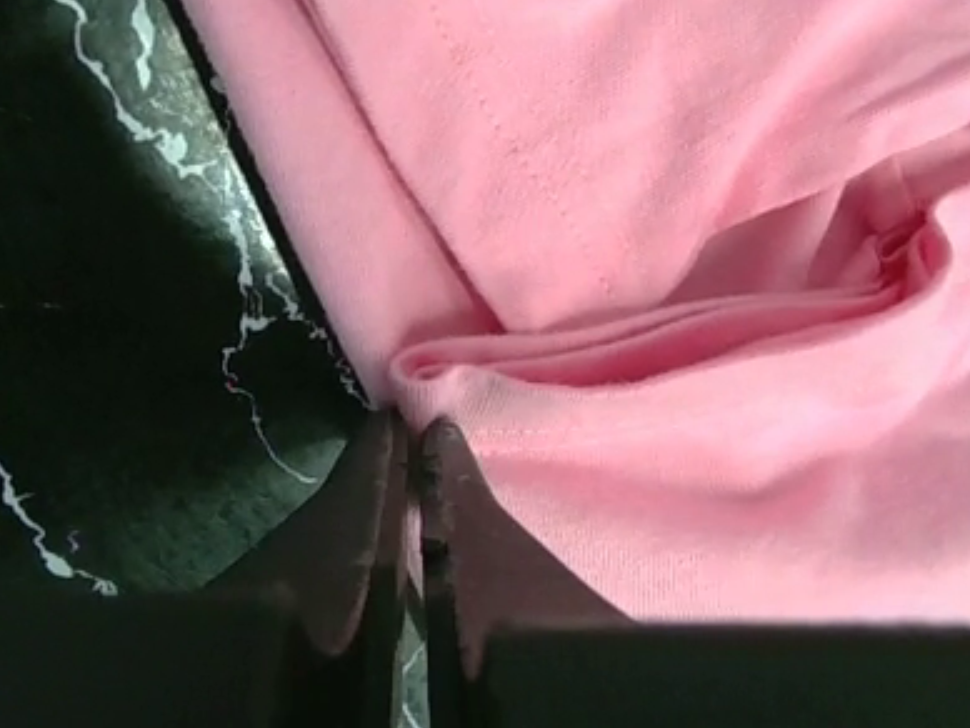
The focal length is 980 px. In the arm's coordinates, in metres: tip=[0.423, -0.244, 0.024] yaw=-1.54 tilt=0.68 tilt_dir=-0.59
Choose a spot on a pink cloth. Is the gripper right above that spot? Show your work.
Pink cloth: pixel (731, 86)
Going straight down, the gripper lands at: (411, 438)
Gap right in the picture: about 0.052 m
Gap up in the picture: about 0.052 m
Picture right, in the arm's axes = (cos(yaw), sin(yaw)) = (cos(-1.54), sin(-1.54)) = (0.031, -1.000)
Picture up, in the arm's axes = (-sin(yaw), cos(yaw)) = (1.000, 0.031)
Move = gap right * picture right + gap up * picture up = 0.052 * (0.031, -1.000) + 0.052 * (1.000, 0.031) = (0.054, -0.050) m
Target = tip + move = (0.423, -0.244) + (0.054, -0.050) = (0.477, -0.294) m
Length of the move = sqrt(0.054^2 + (-0.050)^2) = 0.074 m
Lined up (within 0.02 m)? 0.074 >= 0.02, so no
